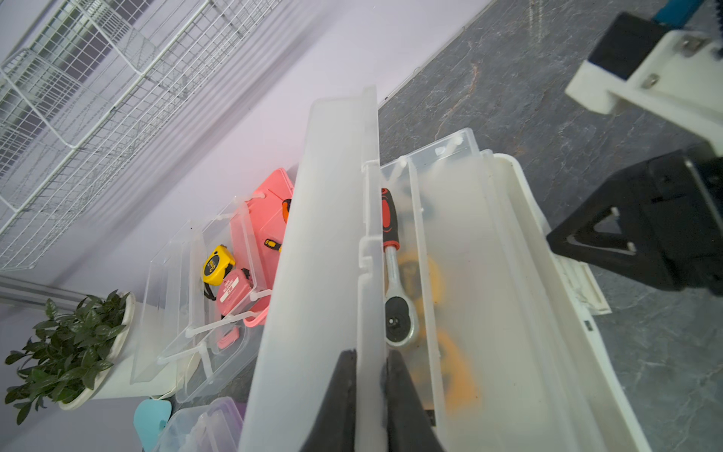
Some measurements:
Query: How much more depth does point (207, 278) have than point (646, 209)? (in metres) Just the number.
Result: 0.281
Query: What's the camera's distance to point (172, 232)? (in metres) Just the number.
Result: 0.575
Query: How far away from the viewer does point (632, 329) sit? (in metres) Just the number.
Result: 0.220
